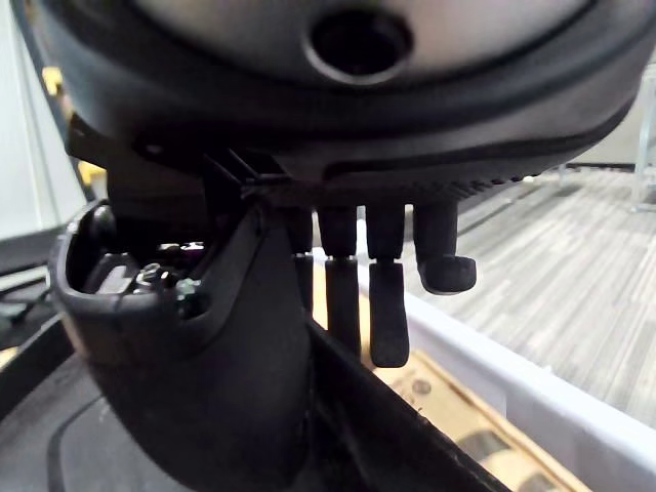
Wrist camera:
* **depth at pixel [343, 82]:** 0.04 m
* **measured depth of pixel [90, 208]:** 0.06 m
* **camera range to pixel [401, 206]:** 0.12 m
* **pixel [80, 300] camera depth:** 0.04 m
* **range pixel [469, 269] to pixel [343, 82]:** 0.10 m
* **pixel [499, 64] vs pixel [469, 269] nearer:** Pixel [499, 64]
* **pixel [105, 116] observed depth:** 0.05 m
